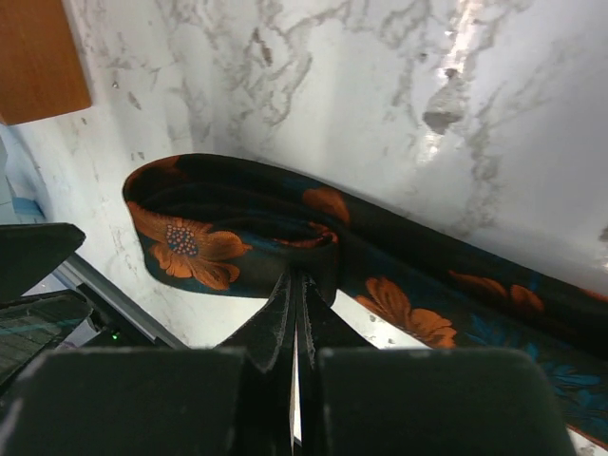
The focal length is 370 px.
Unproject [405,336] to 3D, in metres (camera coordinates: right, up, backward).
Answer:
(0.043, -0.045, -0.155)

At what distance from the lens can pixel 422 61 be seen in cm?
10.1

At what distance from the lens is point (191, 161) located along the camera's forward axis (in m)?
0.158

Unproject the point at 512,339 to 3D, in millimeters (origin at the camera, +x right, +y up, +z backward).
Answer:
(60, -32, -105)

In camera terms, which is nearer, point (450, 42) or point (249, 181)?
point (450, 42)

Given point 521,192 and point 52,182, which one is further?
point 52,182

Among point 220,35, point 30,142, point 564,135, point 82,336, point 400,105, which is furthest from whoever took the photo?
point 82,336

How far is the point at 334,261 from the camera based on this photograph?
0.139 meters

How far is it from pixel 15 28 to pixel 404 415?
248mm

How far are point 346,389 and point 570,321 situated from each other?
0.321 ft

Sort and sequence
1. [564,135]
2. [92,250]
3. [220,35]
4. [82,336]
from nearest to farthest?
[564,135], [220,35], [92,250], [82,336]

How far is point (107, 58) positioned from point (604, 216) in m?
0.225

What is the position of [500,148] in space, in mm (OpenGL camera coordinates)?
(53, 22, -100)

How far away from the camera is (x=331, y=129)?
130mm

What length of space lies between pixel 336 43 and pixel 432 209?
2.38 inches

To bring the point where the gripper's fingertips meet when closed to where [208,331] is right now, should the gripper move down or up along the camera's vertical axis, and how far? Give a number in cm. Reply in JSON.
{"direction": "down", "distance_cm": 5.7}

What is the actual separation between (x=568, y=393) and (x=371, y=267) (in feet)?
0.215

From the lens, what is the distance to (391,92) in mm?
111

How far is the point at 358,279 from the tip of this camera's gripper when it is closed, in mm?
26

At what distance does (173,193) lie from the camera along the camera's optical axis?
153mm

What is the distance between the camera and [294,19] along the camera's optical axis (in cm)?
11.9

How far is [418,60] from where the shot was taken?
0.102 meters

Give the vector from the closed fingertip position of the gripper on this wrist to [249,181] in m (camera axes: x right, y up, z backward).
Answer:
(-0.020, 0.041, -0.008)

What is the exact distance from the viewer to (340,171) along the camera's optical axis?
0.446 ft

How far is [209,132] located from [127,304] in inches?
11.56

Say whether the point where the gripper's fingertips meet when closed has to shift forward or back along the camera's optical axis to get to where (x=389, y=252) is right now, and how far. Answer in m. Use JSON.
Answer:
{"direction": "back", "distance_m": 0.019}

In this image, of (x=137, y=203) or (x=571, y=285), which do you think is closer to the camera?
(x=571, y=285)
